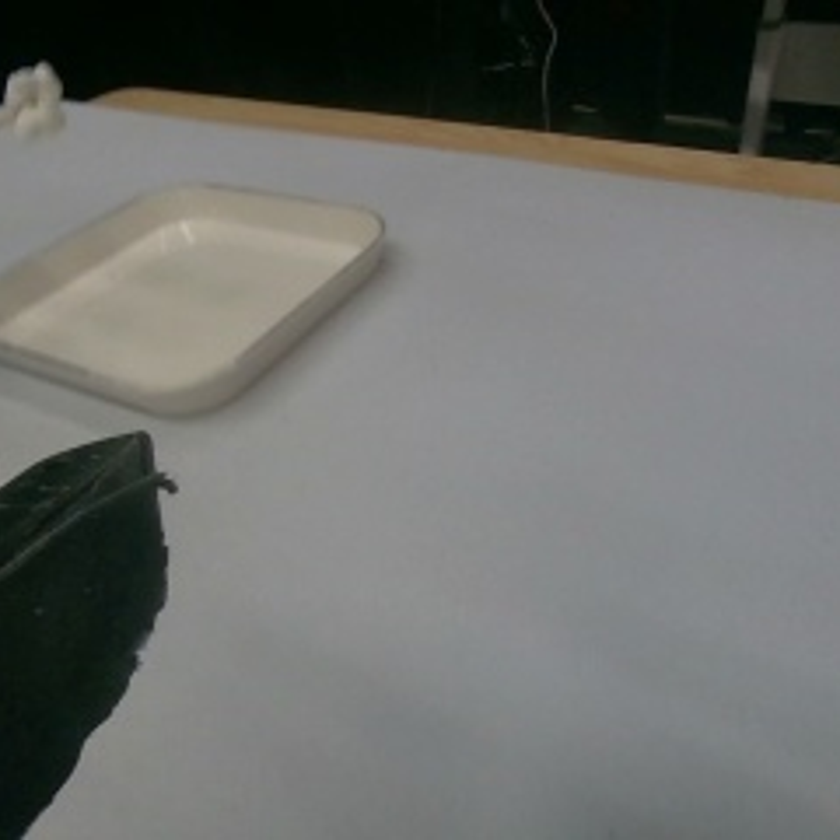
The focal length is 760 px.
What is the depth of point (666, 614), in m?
0.201
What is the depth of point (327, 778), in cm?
17.4
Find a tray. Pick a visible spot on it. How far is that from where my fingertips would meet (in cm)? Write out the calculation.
Where the fingertips would meet: at (513, 464), depth ≈ 11.2 cm
Tray: at (309, 316), depth ≈ 30.8 cm
Forward = object depth - fingertip depth = 30.8 - 11.2 = 19.6 cm
Right of the fingertips ≈ -6.7 cm
Down from the fingertips ≈ -4.8 cm
Total distance = √(forward² + right² + down²) = √(19.6² + (-6.7)² + (-4.8)²) = 21.3 cm
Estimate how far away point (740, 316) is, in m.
0.304
